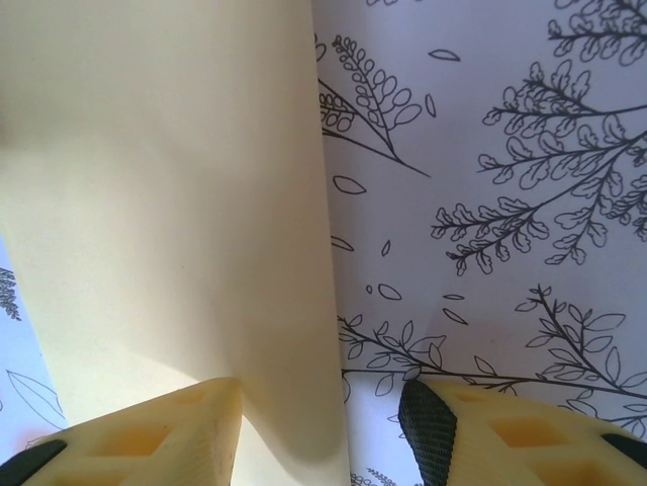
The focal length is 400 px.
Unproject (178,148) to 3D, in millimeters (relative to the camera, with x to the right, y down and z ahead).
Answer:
(-30, -19, 81)

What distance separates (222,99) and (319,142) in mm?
20

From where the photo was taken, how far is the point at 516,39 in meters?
0.062

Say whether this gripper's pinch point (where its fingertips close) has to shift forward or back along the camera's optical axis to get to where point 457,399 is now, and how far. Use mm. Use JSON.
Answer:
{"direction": "back", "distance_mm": 18}

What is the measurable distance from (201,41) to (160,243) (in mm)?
44

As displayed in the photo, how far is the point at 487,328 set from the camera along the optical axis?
0.080m

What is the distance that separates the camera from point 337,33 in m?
0.067

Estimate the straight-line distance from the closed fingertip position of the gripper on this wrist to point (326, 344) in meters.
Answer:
0.013

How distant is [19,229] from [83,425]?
58 mm

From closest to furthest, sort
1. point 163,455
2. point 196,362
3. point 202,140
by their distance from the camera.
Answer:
1. point 163,455
2. point 202,140
3. point 196,362

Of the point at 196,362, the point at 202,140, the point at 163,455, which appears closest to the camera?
the point at 163,455

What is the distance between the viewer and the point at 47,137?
87mm

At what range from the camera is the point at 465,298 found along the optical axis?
0.079 m

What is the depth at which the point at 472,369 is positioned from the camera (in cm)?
8.4

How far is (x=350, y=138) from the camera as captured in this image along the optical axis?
73 millimetres

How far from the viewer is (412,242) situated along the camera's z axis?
0.077 metres

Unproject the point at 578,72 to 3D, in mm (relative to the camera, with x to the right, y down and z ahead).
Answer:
(40, -27, 61)

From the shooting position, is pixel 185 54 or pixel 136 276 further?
pixel 136 276

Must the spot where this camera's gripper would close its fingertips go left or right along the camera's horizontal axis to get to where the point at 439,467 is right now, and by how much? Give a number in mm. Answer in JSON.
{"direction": "right", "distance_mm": 21}

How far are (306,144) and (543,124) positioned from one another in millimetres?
41

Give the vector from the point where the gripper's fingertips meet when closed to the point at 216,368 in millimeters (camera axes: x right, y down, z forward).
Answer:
(-29, -4, 6)

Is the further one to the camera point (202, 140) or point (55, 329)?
point (55, 329)

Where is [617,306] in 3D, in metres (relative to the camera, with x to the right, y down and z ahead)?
(0.054, 0.012, 0.072)

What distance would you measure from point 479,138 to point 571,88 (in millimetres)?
15

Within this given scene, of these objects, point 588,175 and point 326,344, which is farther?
point 326,344

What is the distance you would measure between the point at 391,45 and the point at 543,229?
42mm

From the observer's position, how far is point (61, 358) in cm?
11.2
